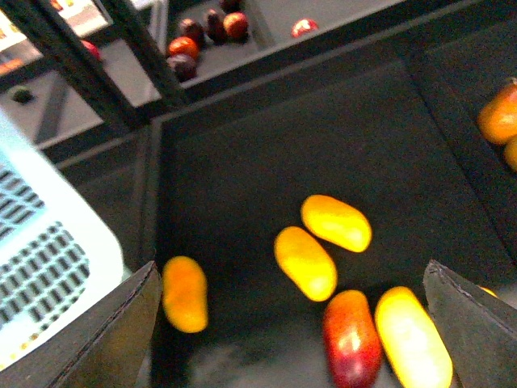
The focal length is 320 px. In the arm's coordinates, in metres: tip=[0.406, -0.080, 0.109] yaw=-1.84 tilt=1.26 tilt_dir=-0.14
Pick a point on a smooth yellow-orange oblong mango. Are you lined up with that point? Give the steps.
Smooth yellow-orange oblong mango: pixel (305, 262)
Where the gripper would land if lowered vertically: below the image
Gap right in the image ≈ -0.054 m
Gap up in the image ≈ 0.179 m
Image right, in the arm's axes = (cos(yaw), sin(yaw)) = (cos(-1.84), sin(-1.84)) = (-0.266, -0.964)
Image up, in the arm's axes = (-sin(yaw), cos(yaw)) = (0.964, -0.266)
Move = gap right × image right + gap up × image up = -0.054 × (-0.266, -0.964) + 0.179 × (0.964, -0.266) = (0.187, 0.004) m
Goal = tip + move = (0.406, -0.080) + (0.187, 0.004) = (0.593, -0.076) m
Distance to move = √(0.187² + 0.004²) = 0.187 m
Lined up (within 0.02 m)? 0.187 ≥ 0.02, so no
